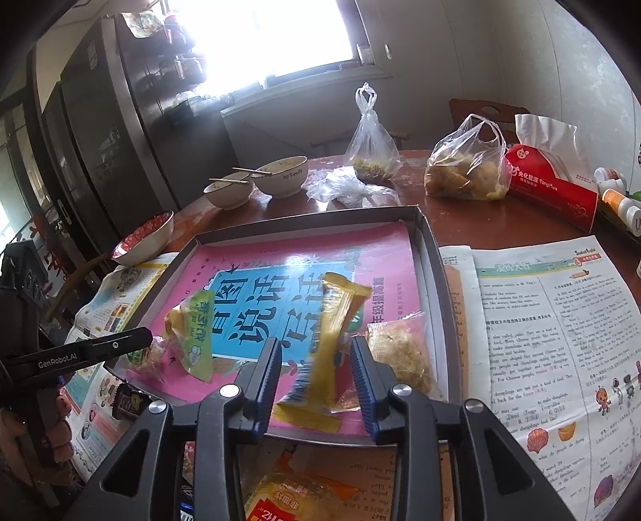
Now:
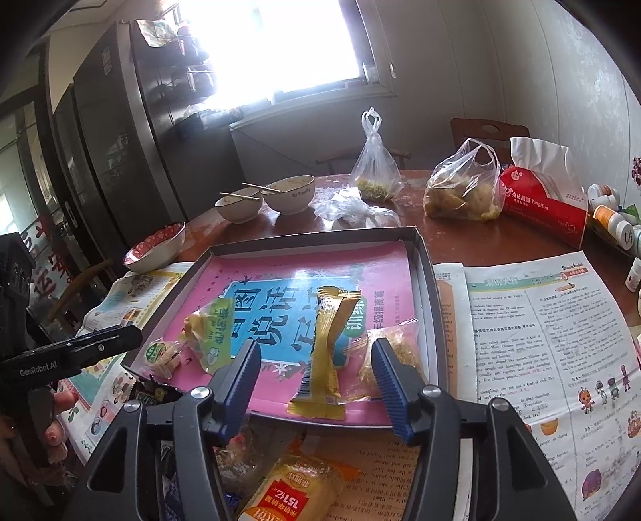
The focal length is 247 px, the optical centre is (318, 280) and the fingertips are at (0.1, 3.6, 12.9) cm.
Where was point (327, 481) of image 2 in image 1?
[319, 502]
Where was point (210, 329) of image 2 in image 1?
[191, 325]
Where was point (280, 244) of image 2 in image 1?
[269, 229]
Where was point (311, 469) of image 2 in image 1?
[301, 488]
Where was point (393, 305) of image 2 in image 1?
[394, 293]
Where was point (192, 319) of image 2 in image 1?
[172, 314]
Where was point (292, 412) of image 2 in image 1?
[280, 420]
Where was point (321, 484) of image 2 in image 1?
[312, 505]
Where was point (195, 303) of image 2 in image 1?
[180, 296]
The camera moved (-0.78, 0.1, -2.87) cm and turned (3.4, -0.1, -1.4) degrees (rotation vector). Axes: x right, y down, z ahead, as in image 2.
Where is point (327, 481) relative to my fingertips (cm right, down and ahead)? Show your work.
In image 1: (319, 502)
Lens distortion: too large to triangulate
Estimated depth ~ 11.1 cm
Right of the camera ~ 0.6 cm
Down from the camera ~ 12.1 cm
From the fingertips = (right, down, depth) - fingertips = (0.6, 12.1, 11.1) - (0.1, 3.6, 12.9) = (0.5, 8.5, -1.8) cm
Would closing now pinch that exact spot? no
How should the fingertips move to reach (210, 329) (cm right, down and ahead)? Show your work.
In image 1: (191, 325)
Lens distortion: too large to triangulate
Estimated depth ~ 22.8 cm
Right of the camera ~ -10.9 cm
Down from the camera ~ 5.0 cm
From the fingertips = (right, down, depth) - fingertips = (-10.9, 5.0, 22.8) - (0.1, 3.6, 12.9) = (-11.0, 1.4, 9.9) cm
Would closing now pinch that exact spot? no
